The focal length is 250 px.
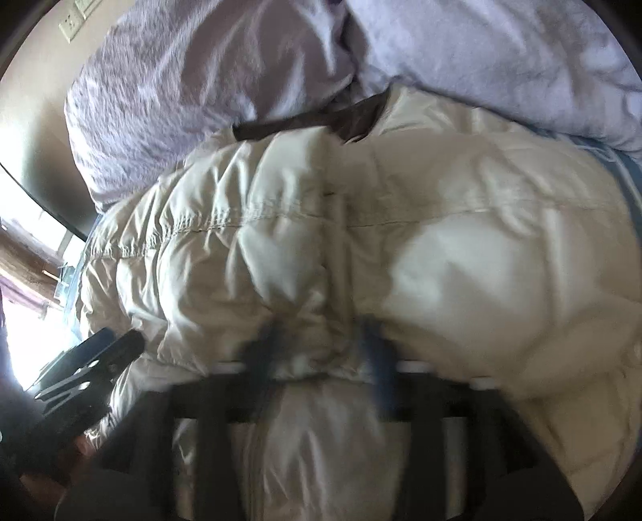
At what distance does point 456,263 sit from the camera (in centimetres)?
10.8

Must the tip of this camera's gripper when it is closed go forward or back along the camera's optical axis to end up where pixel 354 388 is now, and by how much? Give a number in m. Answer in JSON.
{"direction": "back", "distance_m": 0.021}

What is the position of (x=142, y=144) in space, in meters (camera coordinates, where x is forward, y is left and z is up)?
(0.266, 0.267, 0.175)

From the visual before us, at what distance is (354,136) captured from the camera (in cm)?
21.6

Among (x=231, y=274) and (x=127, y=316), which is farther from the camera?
(x=127, y=316)

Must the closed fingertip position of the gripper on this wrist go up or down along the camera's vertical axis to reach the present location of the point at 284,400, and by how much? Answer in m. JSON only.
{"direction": "down", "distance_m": 0.039}

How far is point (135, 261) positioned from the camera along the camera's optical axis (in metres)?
0.19

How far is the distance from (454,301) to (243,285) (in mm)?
109

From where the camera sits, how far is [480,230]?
107 millimetres

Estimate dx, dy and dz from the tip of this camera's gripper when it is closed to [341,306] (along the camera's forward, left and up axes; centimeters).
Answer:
(-0.7, -1.0, 1.3)

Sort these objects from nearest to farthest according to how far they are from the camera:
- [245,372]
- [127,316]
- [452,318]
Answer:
1. [245,372]
2. [452,318]
3. [127,316]

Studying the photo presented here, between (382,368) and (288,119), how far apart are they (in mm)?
277

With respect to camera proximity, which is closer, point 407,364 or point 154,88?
point 407,364

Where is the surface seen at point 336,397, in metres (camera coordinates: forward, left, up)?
(0.108, -0.009, -0.068)

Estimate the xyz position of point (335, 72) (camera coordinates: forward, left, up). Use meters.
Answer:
(0.222, -0.018, 0.218)

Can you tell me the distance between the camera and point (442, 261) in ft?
0.37

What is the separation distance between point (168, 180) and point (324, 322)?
18.6 cm

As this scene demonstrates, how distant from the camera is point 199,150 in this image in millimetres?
262

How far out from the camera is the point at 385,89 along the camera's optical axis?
22.1 cm

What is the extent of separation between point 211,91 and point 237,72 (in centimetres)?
3.9

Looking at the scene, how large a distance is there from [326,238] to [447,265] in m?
0.06

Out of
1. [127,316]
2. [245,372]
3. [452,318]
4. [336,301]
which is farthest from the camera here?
[127,316]

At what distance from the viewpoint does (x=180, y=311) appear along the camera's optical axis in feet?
0.43

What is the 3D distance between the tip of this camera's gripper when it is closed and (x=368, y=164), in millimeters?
109

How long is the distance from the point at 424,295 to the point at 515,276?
48 mm

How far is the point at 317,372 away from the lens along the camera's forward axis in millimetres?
116

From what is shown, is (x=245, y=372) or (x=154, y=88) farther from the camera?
(x=154, y=88)
